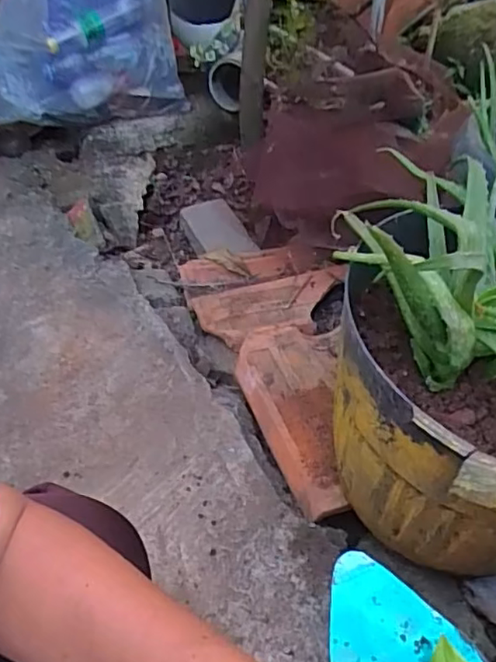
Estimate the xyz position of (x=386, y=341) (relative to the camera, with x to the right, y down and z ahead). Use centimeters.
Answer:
(14.8, 1.2, 64.2)

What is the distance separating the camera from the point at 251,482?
0.787m

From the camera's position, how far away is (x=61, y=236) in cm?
119.5

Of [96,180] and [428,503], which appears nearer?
[428,503]

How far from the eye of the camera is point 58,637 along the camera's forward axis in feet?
0.964

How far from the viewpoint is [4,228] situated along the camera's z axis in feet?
3.982

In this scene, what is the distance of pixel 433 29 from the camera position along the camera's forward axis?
198.1 cm

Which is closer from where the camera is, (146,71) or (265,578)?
(265,578)

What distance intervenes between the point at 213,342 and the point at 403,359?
442mm

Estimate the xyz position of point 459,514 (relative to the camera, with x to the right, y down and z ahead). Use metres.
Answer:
(0.192, 0.168, 0.538)

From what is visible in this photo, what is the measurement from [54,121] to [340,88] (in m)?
0.689

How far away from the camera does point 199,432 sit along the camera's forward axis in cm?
84.2

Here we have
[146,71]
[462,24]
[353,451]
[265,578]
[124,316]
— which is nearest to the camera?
[353,451]

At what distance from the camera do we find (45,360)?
3.138ft

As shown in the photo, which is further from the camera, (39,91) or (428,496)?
(39,91)

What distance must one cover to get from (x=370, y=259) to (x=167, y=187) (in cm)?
94.3

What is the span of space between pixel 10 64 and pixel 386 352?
1141 millimetres

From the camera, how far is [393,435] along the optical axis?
1.731 ft

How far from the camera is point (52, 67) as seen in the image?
1309mm

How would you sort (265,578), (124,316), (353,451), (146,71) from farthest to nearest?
(146,71)
(124,316)
(265,578)
(353,451)

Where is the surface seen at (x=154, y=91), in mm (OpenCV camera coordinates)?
(-224, -571, 1455)

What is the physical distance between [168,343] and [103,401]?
154mm

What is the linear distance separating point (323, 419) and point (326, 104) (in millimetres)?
993
